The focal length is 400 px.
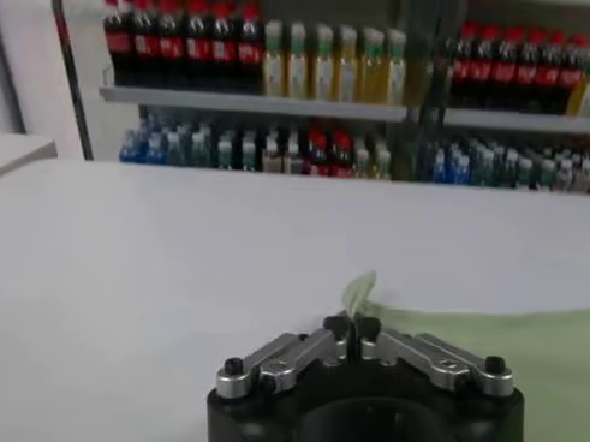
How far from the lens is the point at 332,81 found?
1164 mm

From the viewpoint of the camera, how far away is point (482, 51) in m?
1.123

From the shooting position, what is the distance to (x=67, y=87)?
1.879m

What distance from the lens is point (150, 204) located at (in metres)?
0.363

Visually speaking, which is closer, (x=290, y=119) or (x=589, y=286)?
(x=589, y=286)

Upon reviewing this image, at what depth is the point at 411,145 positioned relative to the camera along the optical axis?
3.841 ft

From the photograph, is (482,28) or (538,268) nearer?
(538,268)

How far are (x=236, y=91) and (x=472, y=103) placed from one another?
2.355 feet

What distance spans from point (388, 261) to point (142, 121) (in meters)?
1.352

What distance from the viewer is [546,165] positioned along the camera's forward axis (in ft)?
4.063

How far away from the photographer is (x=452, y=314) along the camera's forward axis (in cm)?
25.3

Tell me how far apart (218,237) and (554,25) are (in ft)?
5.202

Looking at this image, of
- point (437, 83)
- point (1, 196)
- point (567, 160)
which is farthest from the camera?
point (567, 160)

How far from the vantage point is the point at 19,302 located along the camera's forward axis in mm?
243

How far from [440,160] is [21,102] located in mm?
1851

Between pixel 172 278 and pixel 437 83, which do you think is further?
pixel 437 83

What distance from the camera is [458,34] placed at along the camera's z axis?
99.9 centimetres

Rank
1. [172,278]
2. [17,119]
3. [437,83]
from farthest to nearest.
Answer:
[17,119] → [437,83] → [172,278]

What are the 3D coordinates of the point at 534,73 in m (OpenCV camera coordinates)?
(0.719, -0.443, 1.137)

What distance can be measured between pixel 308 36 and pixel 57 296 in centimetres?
108.0

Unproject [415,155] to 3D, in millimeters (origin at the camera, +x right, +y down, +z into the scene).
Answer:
(357, -194, 1154)

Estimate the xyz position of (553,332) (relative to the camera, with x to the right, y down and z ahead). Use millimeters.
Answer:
(165, 71, 238)

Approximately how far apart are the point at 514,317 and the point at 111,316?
0.251 m
